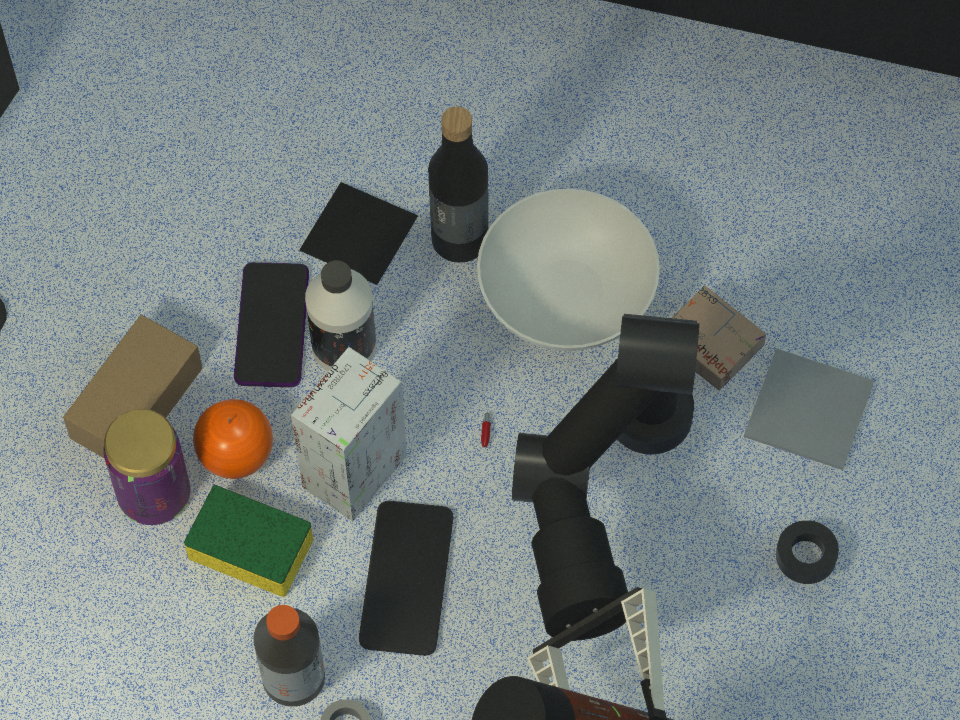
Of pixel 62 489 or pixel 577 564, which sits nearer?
pixel 577 564

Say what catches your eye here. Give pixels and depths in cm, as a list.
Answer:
- box (134,381): 273.8 cm

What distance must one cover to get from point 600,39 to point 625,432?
0.490 m

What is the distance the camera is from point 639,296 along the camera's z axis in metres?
2.807

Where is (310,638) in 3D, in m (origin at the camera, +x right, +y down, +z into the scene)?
(-0.157, 0.258, 2.546)

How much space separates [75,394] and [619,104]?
0.658 meters

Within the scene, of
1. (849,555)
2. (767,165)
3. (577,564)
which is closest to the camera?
(577,564)

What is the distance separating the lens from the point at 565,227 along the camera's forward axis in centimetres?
285.3

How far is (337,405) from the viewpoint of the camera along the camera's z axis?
259.6 centimetres

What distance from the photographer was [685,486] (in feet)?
8.982

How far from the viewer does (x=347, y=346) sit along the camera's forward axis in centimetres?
274.3

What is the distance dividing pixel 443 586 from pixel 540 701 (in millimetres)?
350

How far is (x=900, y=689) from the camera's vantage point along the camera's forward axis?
8.655 ft

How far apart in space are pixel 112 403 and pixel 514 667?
478 millimetres

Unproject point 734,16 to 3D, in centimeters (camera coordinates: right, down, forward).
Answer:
(27.5, -37.1, 296.6)

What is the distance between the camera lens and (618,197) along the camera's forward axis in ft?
9.485

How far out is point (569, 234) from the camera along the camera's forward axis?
9.368 ft

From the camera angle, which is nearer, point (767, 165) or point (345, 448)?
point (345, 448)
